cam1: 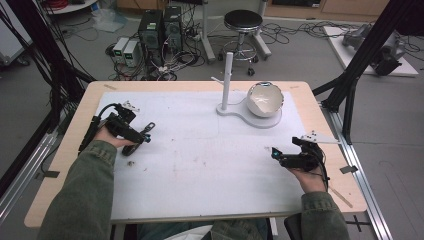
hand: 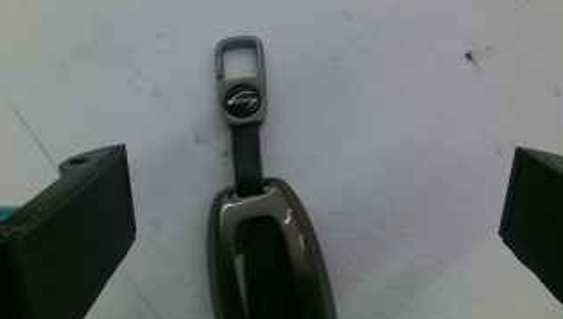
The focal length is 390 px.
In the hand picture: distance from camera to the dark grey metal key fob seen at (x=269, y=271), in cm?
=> 13.8 centimeters.
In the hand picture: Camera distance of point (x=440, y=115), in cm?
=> 16.6 centimeters.
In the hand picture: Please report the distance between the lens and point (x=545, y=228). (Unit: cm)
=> 8.6 centimeters.
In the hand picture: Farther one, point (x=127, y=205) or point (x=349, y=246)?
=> Point (x=349, y=246).
